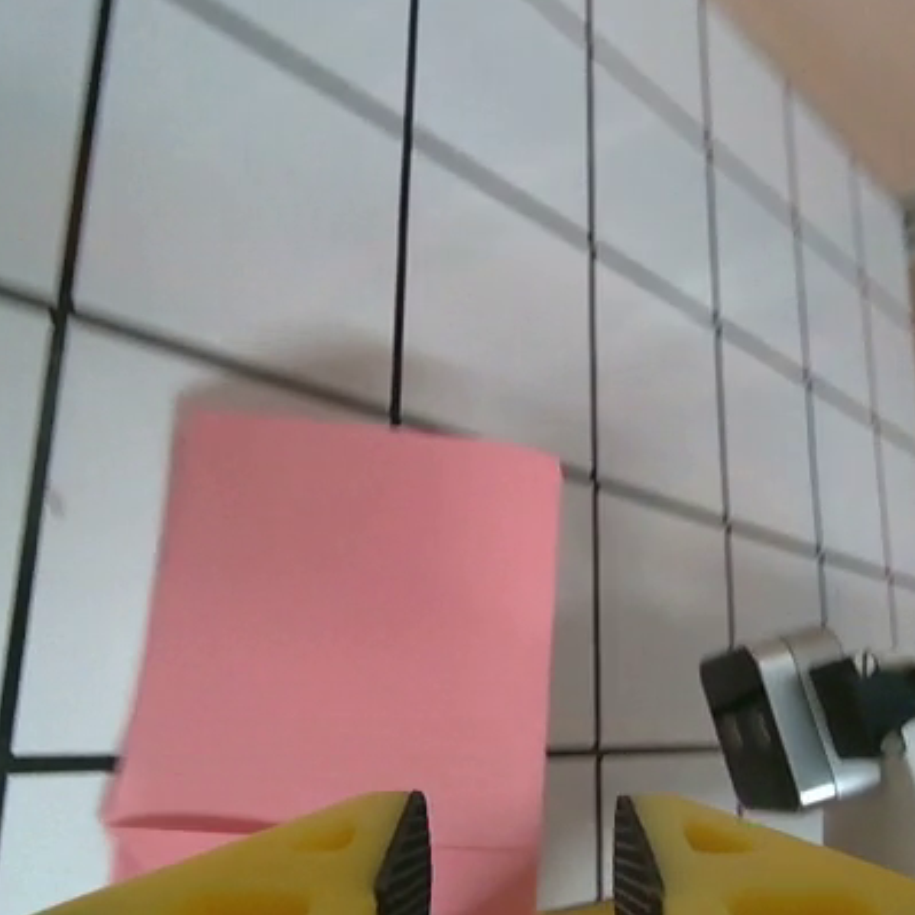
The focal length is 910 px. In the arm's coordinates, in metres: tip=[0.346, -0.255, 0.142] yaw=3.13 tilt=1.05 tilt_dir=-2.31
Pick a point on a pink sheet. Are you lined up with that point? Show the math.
Pink sheet: pixel (354, 599)
Going straight down, the gripper lands at: (2, 779)
Offset right in the picture ≈ 0.067 m
Offset up in the picture ≈ 0.042 m
Picture right, in the arm's axes = (cos(yaw), sin(yaw)) = (cos(3.13), sin(3.13)) = (-1.000, 0.012)
Picture up, in the arm's axes = (-sin(yaw), cos(yaw)) = (-0.012, -1.000)
Move = offset right * picture right + offset up * picture up = 0.067 * (-1.000, 0.012) + 0.042 * (-0.012, -1.000) = (-0.068, -0.041) m
New position = tip + move = (0.346, -0.255) + (-0.068, -0.041) = (0.278, -0.296) m
Distance to move = sqrt((-0.068)^2 + (-0.041)^2) = 0.079 m
Lined up (within 0.02 m)? 0.079 >= 0.02, so no
